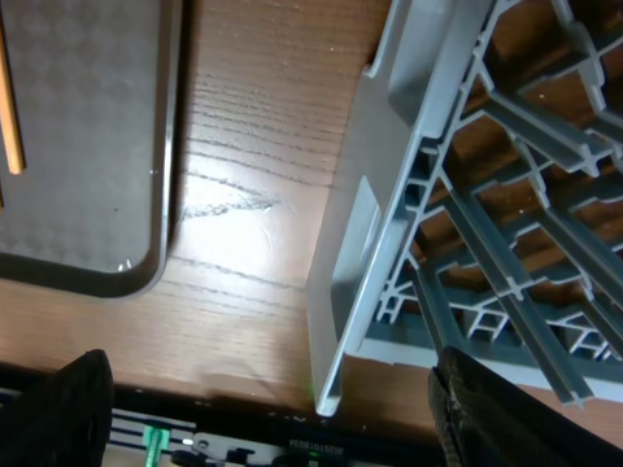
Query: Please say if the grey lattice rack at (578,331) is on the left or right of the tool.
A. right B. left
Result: A. right
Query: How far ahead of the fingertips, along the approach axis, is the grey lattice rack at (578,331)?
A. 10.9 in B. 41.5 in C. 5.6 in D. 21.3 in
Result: C. 5.6 in
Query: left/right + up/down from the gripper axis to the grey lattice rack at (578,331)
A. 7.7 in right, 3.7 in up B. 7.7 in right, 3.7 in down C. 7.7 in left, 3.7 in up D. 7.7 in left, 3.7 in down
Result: B. 7.7 in right, 3.7 in down
